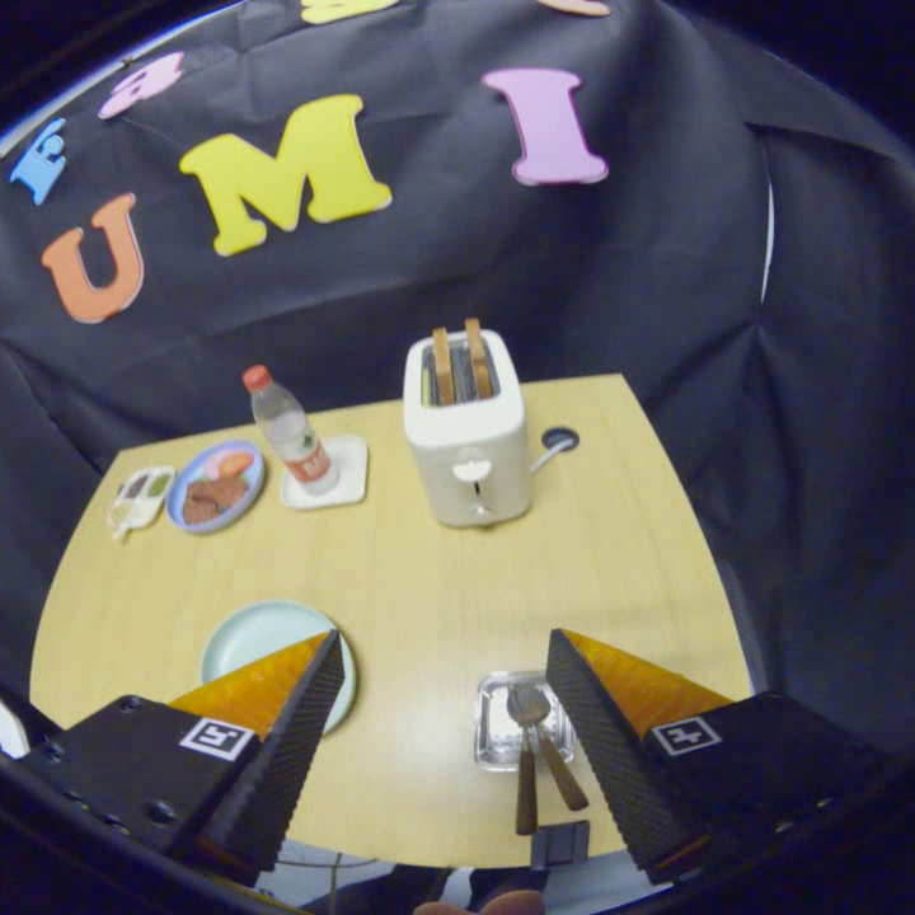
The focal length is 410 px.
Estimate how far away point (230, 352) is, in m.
0.718
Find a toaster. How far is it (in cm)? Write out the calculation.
Pixel: (467, 439)
Endpoints: (410, 445), (525, 409)
Apparent size = √((525 − 410)² + (445 − 409)²) = 121 px
Actual size ≈ 11.7 cm
Distance = focal length × actual size ÷ apparent size = 410 × 11.7 ÷ 121 = 39.6 cm
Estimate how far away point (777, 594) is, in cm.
61.7
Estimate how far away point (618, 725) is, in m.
0.075
